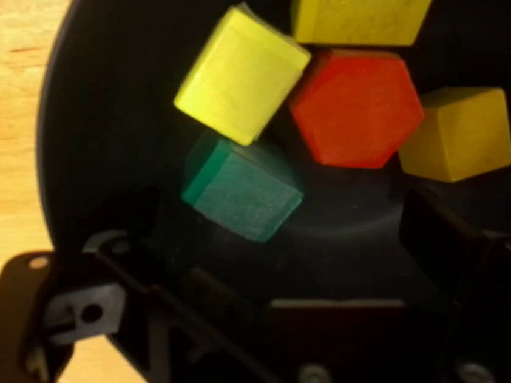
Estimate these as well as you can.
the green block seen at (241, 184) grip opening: 41 millimetres
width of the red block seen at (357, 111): 40 millimetres
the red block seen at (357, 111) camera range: 138 millimetres
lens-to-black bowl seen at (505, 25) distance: 139 millimetres
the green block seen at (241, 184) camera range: 143 millimetres
